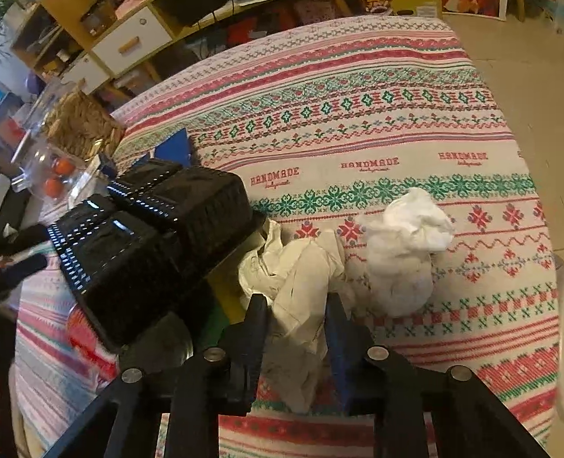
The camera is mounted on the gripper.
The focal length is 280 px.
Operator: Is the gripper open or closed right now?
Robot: The gripper is partly open, with a gap between its two black fingers.
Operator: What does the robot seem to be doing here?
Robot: Picking up crumpled paper, perhaps clearing the table
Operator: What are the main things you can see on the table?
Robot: Black plastic trays, crumpled paper, a patterned tablecloth, clear containers
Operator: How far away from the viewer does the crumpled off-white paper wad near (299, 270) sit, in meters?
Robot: 0.122
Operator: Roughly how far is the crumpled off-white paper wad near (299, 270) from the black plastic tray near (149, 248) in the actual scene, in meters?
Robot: 0.069
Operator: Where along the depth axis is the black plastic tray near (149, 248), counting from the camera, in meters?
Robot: 0.116
